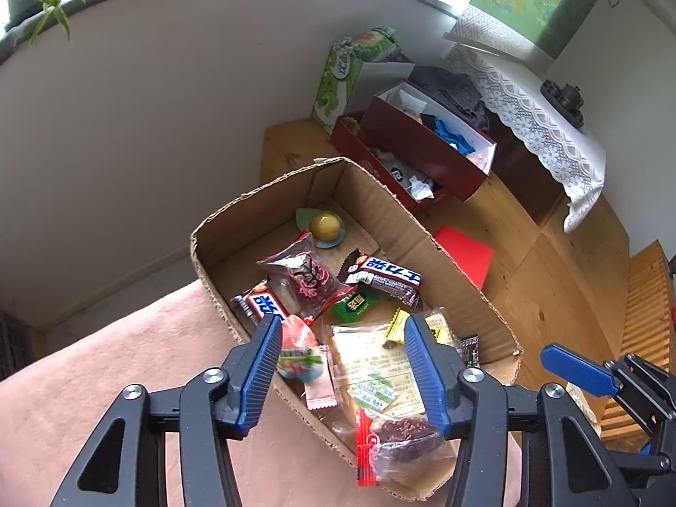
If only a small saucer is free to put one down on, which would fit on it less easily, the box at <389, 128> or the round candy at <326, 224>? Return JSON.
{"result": "the box"}
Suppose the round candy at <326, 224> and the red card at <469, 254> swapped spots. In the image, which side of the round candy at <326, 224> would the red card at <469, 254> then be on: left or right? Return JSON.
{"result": "left"}
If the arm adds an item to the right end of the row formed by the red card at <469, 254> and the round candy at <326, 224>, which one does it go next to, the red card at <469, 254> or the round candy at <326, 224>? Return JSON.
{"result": "the red card"}
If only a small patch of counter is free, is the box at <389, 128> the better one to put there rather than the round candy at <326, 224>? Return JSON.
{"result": "no"}
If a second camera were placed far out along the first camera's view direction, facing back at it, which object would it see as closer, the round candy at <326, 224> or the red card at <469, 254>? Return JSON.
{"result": "the red card"}
